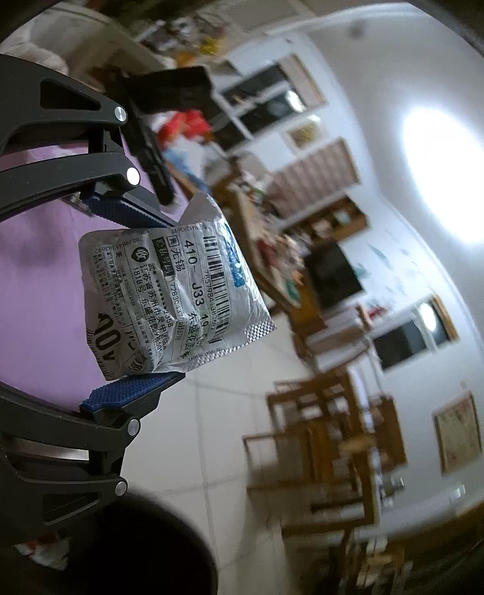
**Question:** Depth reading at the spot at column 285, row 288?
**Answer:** 2.12 m

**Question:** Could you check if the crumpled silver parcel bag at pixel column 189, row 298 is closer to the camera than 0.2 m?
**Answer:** yes

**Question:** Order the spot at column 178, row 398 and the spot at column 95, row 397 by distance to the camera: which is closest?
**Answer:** the spot at column 95, row 397

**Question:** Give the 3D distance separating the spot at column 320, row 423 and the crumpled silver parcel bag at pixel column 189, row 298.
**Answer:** 1.60 m

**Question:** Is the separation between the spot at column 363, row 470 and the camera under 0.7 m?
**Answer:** no

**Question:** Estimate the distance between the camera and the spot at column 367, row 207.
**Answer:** 3.83 m

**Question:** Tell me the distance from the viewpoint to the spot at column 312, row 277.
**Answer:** 3.60 m

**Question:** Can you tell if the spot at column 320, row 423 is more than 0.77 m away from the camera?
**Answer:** yes

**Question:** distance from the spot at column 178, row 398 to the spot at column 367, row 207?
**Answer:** 4.66 m

